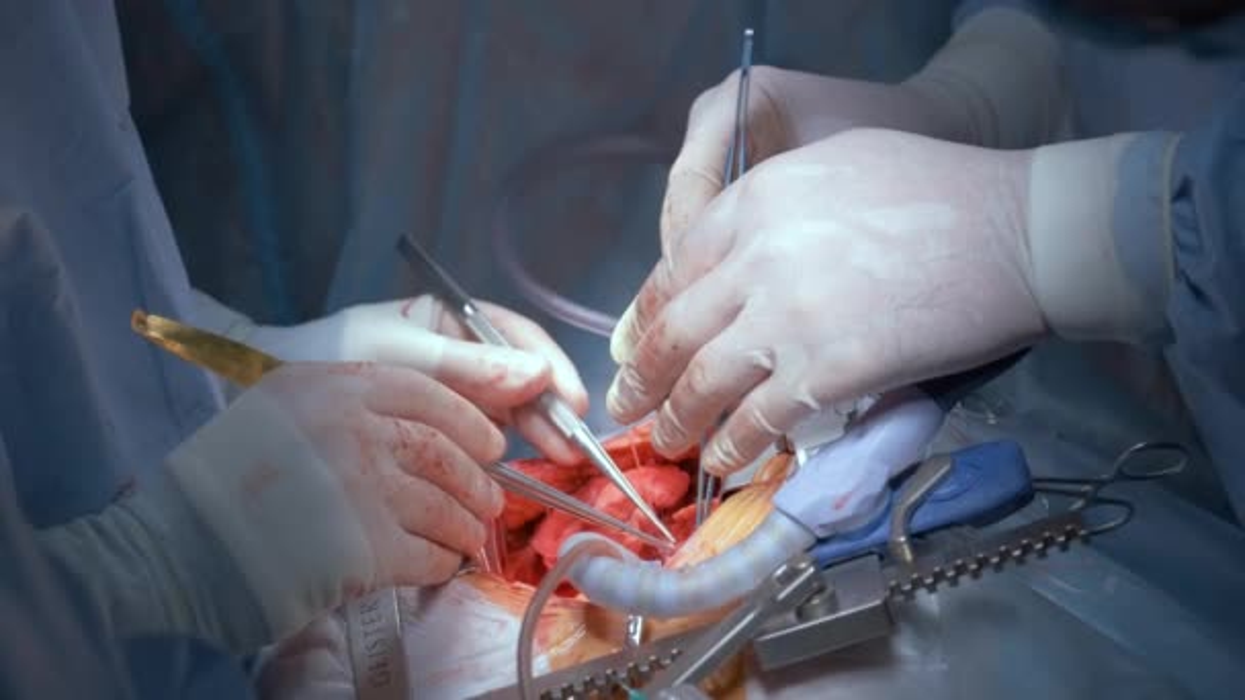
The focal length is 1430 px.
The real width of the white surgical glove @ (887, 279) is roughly 0.097 m.
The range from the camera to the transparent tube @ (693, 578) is 0.505 m.
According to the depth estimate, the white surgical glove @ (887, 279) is 0.535 m from the camera.
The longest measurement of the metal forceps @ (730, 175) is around 0.215 m.
